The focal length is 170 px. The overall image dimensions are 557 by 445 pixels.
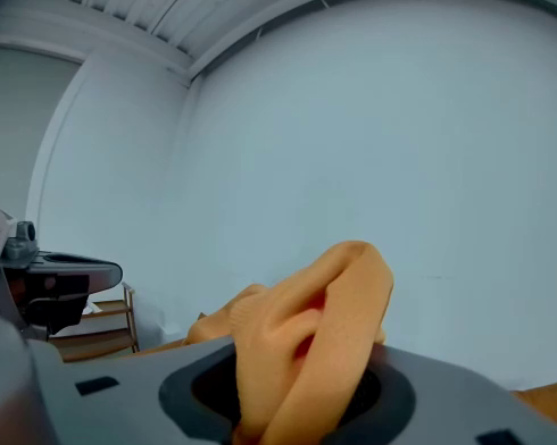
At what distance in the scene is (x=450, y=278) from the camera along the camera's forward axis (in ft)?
0.981

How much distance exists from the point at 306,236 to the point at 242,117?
28.55 inches

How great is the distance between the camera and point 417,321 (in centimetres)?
32.4

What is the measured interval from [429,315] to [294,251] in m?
0.447

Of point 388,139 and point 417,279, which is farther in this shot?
point 388,139

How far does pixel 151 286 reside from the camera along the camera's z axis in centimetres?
108.0

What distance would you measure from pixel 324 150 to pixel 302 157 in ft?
0.270

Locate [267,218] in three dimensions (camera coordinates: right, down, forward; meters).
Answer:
(-0.041, -0.016, 0.655)

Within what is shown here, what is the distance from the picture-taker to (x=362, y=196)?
0.470 metres

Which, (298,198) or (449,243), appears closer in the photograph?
(449,243)

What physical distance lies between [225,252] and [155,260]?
2.579 ft

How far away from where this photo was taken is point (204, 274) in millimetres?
842

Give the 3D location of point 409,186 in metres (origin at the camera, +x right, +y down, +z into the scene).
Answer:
(0.357, -0.108, 0.397)

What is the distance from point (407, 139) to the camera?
1.348 feet

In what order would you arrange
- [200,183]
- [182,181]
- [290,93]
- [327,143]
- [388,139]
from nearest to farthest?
1. [388,139]
2. [327,143]
3. [290,93]
4. [200,183]
5. [182,181]

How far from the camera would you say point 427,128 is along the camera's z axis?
0.376 m

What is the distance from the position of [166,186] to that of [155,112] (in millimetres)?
621

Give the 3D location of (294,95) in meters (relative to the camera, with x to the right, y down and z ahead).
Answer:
(0.063, -0.556, 0.672)

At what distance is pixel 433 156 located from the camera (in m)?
0.364

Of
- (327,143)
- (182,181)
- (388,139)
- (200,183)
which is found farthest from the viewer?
(182,181)

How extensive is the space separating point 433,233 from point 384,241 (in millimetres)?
134

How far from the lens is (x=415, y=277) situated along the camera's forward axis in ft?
1.161

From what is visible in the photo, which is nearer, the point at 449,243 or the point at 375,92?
the point at 449,243
